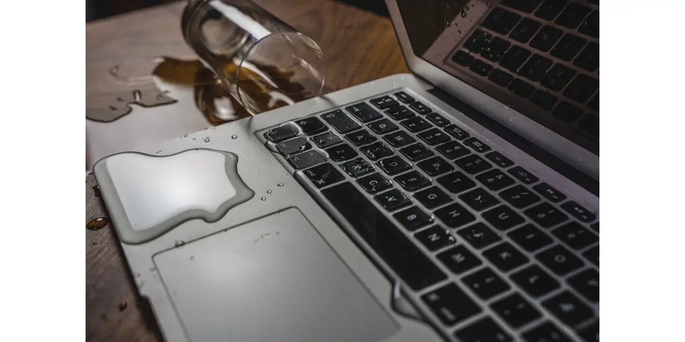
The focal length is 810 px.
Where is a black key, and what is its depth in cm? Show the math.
Pixel: (390, 233)
Edges: (332, 186), (434, 283)
Size in the image = sqrt((434 - 332)^2 + (283 - 186)^2) = 141 px
Real size ≈ 7.2 cm
Distance from the camera = focal length * real size / size in the image = 810 * 7.2 / 141 = 41.4 cm
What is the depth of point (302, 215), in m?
0.435
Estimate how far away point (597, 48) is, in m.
0.431
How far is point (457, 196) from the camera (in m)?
0.440
